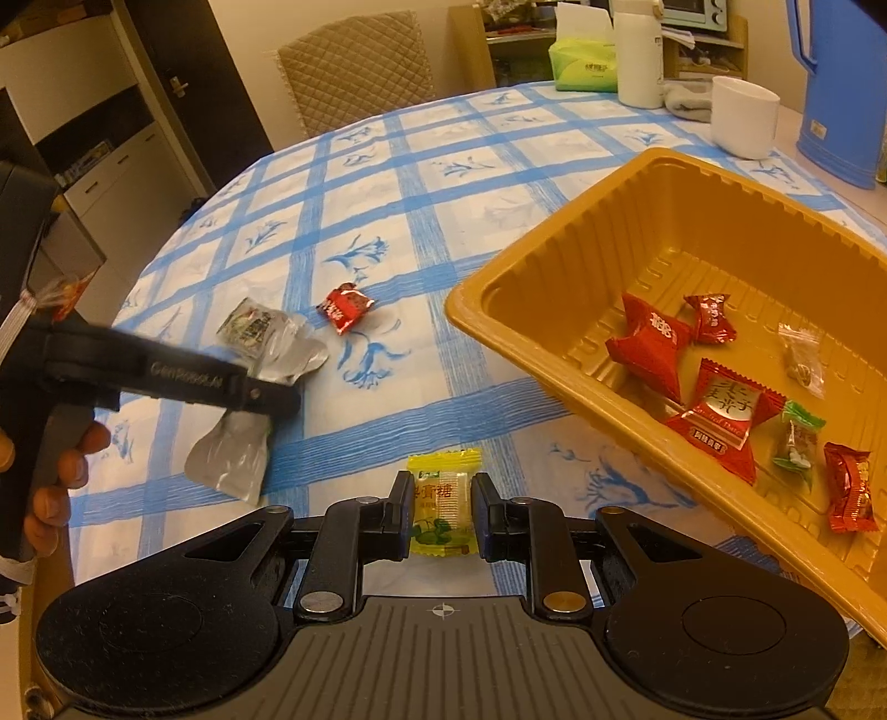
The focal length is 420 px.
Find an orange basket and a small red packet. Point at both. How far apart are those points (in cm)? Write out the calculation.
Orange basket: at (672, 226), depth ≈ 24.1 cm
Small red packet: at (346, 303), depth ≈ 26.8 cm
Gap in the image plane ≈ 23.0 cm
Depth gap = 26.8 − 24.1 = 2.7 cm
Straight-line distance = √(gap in the image plane² + depth gap²) = √(23.0² + 2.7²) = 23.2 cm
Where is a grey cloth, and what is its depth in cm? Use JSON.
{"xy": [688, 98], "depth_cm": 37.8}
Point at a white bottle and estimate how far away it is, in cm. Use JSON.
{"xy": [630, 54], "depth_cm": 38.2}
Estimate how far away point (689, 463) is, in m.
0.108
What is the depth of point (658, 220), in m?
0.239
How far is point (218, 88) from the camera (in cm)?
205.0
